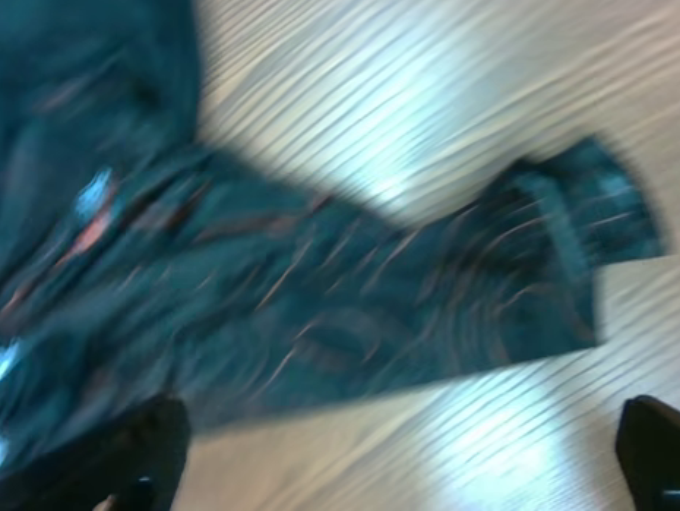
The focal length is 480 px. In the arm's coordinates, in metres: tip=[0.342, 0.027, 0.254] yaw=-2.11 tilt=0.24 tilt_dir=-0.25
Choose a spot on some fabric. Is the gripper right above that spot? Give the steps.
Fabric: at (190, 281)
Going straight down, the gripper lands at: (428, 222)
Offset right in the image ~ -0.188 m
Offset up in the image ~ -0.052 m
Image right, in the arm's axes = (cos(yaw), sin(yaw)) = (cos(-2.11), sin(-2.11)) = (-0.513, -0.858)
Image up, in the arm's axes = (-sin(yaw), cos(yaw)) = (0.858, -0.513)
Move = offset right * image right + offset up * image up = -0.188 * (-0.513, -0.858) + (-0.052) * (0.858, -0.513) = (0.052, 0.188) m
Target = tip + move = (0.342, 0.027) + (0.052, 0.188) = (0.394, 0.215) m
Length of the move = sqrt(0.052**2 + 0.188**2) = 0.195 m
Lined up (within 0.02 m)? 0.195 >= 0.02, so no
